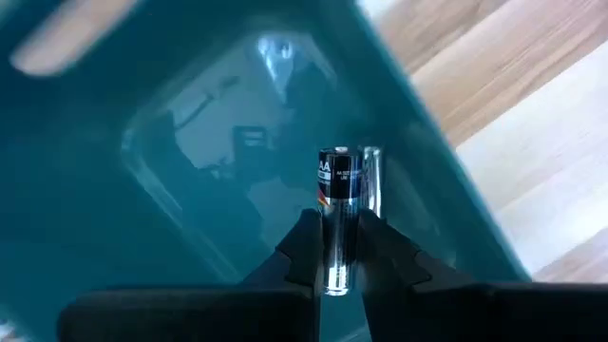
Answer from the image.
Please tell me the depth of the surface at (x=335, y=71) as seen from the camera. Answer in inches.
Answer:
5.8 inches
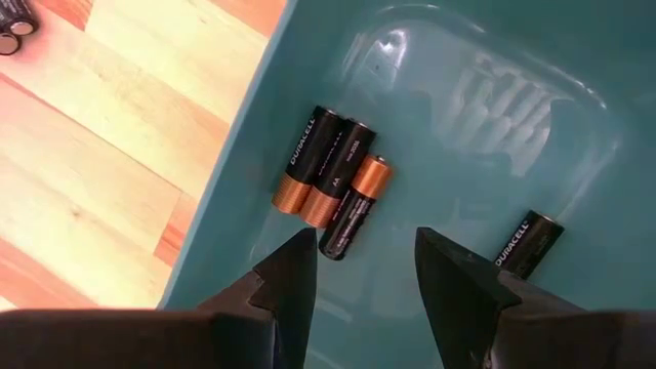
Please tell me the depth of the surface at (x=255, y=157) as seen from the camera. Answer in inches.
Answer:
5.2 inches
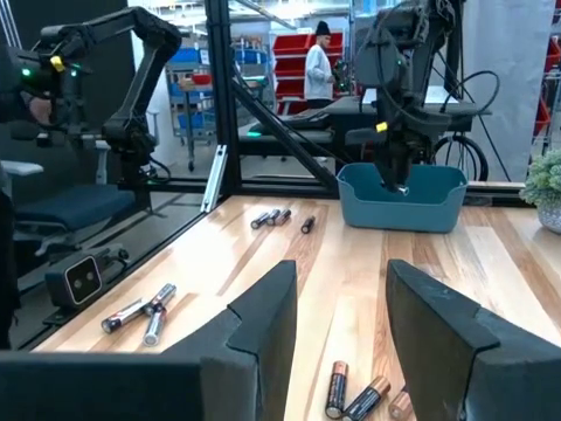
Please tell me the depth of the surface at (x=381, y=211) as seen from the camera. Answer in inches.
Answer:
23.3 inches
